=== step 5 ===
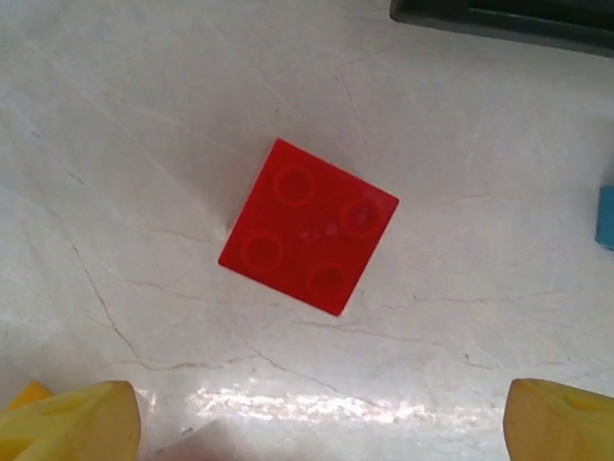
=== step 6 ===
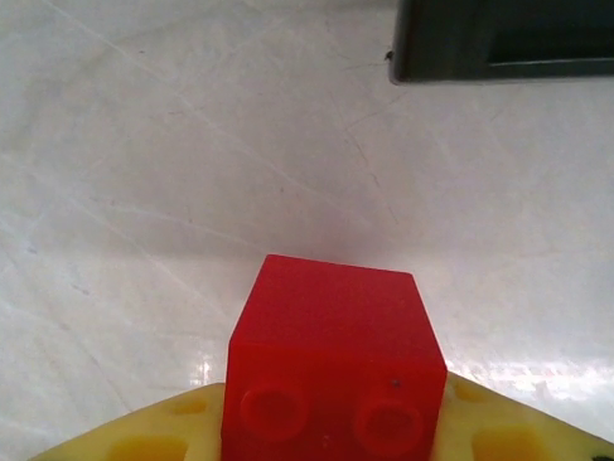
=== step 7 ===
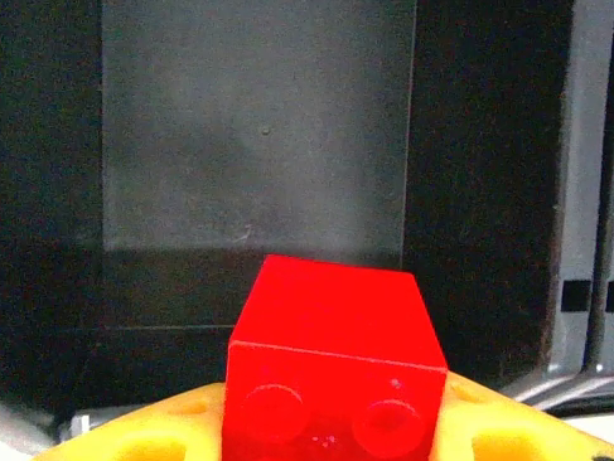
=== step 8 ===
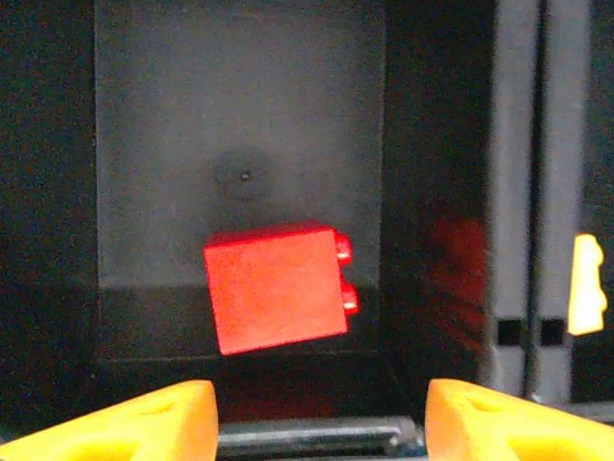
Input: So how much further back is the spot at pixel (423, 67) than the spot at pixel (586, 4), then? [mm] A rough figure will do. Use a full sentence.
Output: Seen from the camera, the spot at pixel (423, 67) lies further off than the spot at pixel (586, 4) by about 39 millimetres.
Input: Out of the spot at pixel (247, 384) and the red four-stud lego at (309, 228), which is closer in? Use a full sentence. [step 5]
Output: The nearer to the camera, of the spot at pixel (247, 384) and the red four-stud lego at (309, 228), is the red four-stud lego at (309, 228).
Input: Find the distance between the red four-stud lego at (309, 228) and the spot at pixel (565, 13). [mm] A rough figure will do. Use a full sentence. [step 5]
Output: The estimated distance from the spot at pixel (565, 13) to the red four-stud lego at (309, 228) is 79 millimetres.
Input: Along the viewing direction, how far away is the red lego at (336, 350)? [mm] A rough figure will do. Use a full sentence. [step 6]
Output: Judging by eye, the red lego at (336, 350) is 71 millimetres from the camera.
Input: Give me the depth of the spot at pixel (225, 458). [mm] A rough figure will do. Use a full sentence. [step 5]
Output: The camera sees the spot at pixel (225, 458) at a depth of 163 millimetres.
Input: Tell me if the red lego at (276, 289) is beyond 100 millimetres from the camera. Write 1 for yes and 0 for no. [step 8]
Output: 1
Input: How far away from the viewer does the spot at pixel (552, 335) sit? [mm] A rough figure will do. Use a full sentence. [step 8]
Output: Measured from the camera, the spot at pixel (552, 335) is 108 millimetres away.
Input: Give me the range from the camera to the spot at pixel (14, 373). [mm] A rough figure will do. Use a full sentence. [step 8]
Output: The z-distance from the camera to the spot at pixel (14, 373) is 109 millimetres.
